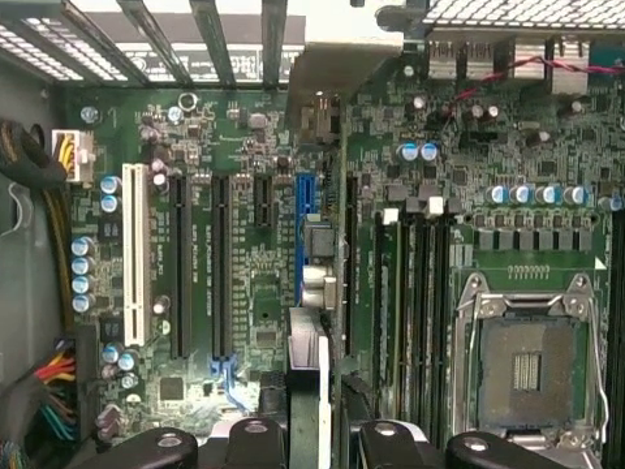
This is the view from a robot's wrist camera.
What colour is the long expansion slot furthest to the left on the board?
Cream white
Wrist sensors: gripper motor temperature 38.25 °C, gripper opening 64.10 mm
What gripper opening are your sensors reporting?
My gripper opening is reported as 64.10 mm.
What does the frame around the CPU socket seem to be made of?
Metal
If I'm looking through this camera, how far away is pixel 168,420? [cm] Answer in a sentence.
The camera sees pixel 168,420 at a depth of 25.5 centimetres.
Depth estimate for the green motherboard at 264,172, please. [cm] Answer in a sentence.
The camera is separated from the green motherboard at 264,172 by 25.3 centimetres.
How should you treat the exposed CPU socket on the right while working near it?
Keep your fingers and any tools off its contacts, since they are delicate and easily damaged.
